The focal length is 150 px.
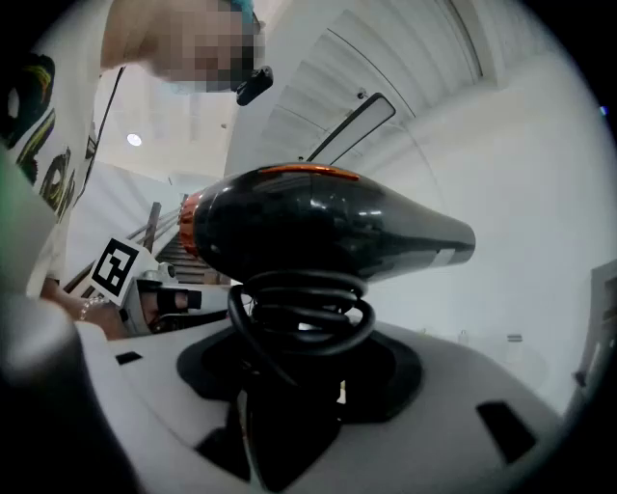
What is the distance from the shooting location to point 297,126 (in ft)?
3.635

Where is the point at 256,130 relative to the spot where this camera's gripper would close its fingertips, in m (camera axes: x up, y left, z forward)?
(0.930, 0.379, 0.815)

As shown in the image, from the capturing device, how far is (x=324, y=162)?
3.753 feet

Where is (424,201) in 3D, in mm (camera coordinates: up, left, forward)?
(326, -875, 893)

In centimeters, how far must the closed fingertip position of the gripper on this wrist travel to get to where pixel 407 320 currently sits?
124.6

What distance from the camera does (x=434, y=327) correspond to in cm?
73.7

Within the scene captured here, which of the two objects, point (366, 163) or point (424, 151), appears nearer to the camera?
point (424, 151)

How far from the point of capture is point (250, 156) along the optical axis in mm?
1219

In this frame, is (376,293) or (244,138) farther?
(376,293)

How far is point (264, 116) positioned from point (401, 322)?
72.84 inches

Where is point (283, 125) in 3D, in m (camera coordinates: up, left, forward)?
(1.064, 0.209, 1.086)

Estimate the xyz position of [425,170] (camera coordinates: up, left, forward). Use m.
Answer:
(0.575, -0.911, 0.870)

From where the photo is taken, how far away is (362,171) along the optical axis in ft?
4.686

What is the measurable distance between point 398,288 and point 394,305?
150 millimetres

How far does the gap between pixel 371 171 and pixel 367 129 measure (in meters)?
0.579

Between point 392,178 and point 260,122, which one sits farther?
point 392,178

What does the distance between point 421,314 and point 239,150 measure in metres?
1.970

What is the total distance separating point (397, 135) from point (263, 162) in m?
1.428

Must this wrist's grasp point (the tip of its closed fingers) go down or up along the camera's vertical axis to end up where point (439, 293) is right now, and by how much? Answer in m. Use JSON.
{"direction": "down", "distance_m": 0.278}

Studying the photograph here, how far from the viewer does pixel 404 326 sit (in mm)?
933

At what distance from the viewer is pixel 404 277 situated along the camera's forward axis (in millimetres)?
1001

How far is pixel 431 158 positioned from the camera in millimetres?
819

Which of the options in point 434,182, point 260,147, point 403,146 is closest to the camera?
point 434,182

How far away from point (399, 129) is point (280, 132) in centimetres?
112.2

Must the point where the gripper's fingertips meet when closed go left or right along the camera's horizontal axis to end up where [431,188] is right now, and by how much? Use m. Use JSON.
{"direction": "right", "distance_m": 0.920}

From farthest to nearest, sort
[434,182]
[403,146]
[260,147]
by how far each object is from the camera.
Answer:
[260,147] > [403,146] > [434,182]

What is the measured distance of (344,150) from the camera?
99.8 cm
